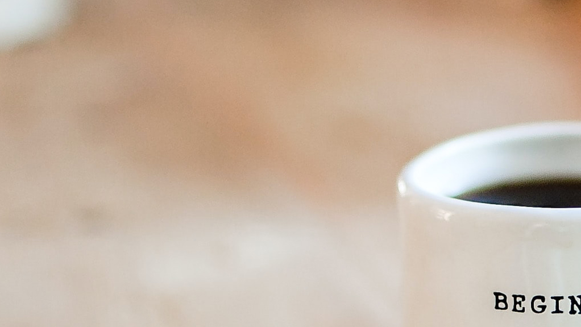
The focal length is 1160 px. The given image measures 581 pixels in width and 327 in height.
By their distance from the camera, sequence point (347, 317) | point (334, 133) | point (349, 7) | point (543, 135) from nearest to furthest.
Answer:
1. point (543, 135)
2. point (347, 317)
3. point (334, 133)
4. point (349, 7)

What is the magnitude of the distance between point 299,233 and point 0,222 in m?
0.18

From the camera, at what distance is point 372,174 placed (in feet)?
2.49

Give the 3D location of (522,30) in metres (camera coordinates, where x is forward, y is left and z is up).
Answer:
(1.16, -0.24, 0.14)

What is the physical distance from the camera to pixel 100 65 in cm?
109

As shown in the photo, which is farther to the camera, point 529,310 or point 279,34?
point 279,34

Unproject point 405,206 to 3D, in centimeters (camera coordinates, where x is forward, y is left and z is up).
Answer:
(37, -4, -1)

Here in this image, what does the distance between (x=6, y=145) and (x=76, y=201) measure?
5.8 inches

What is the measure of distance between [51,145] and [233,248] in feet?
0.86

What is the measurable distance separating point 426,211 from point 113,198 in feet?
1.35

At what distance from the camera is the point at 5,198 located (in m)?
0.75

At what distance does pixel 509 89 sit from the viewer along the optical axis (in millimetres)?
954

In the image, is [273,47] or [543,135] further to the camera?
[273,47]

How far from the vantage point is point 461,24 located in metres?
1.21

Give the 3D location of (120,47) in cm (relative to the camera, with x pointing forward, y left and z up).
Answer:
(116, 16, 11)

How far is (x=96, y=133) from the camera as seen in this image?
88 cm

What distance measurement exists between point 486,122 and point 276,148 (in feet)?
0.54

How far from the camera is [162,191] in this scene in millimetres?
745

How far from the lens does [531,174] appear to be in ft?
1.33

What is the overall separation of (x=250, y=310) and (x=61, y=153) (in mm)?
320

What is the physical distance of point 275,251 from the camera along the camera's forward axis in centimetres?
64

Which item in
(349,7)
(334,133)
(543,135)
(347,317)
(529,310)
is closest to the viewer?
(529,310)

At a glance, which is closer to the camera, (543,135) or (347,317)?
(543,135)
